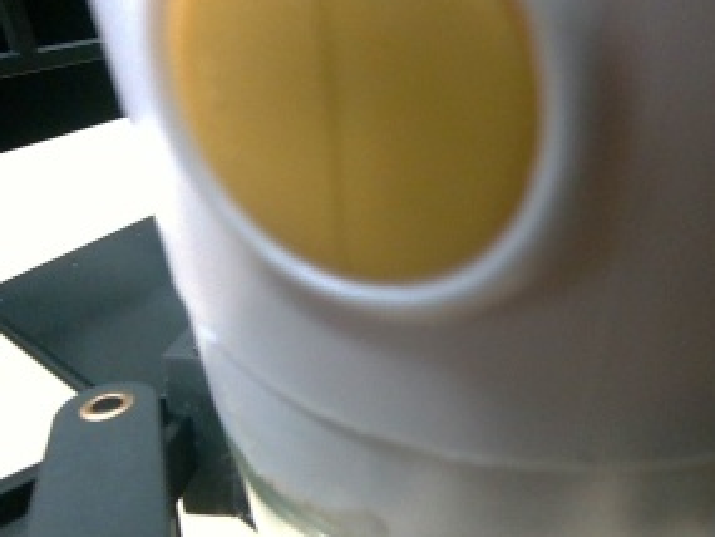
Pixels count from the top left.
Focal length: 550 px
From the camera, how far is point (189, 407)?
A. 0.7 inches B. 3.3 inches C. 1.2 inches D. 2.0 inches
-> B. 3.3 inches
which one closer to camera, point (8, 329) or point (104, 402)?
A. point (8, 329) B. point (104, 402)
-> B. point (104, 402)
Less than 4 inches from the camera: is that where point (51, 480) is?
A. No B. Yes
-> B. Yes
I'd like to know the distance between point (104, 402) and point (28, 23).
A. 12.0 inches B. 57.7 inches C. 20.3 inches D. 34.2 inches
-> A. 12.0 inches
